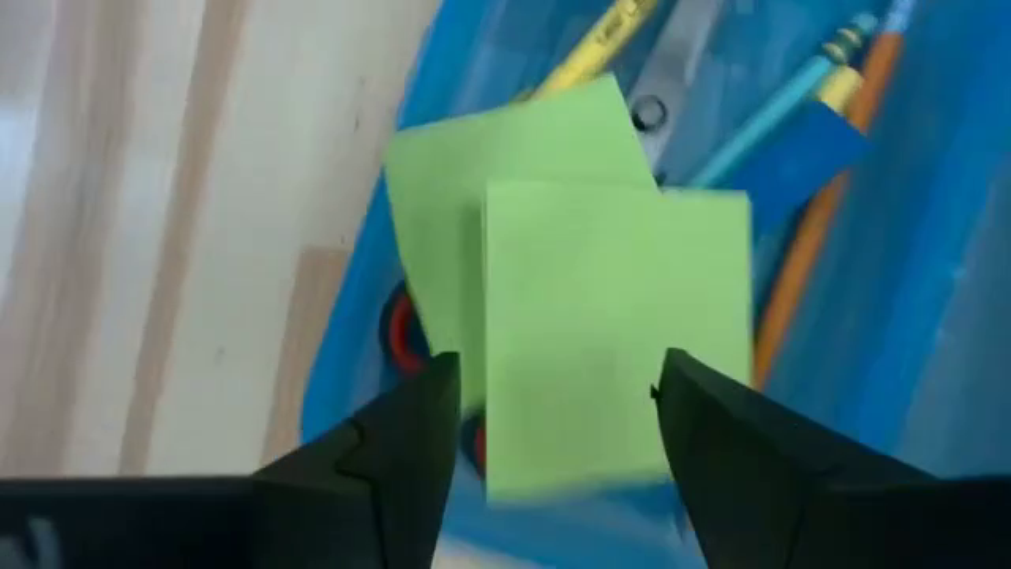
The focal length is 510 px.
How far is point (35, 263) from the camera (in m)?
0.159
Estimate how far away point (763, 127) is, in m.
0.161
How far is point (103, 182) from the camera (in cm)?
16.0
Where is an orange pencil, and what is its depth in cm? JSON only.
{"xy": [792, 282], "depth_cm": 16.4}
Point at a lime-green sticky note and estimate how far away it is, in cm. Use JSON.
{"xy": [620, 274], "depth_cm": 12.6}
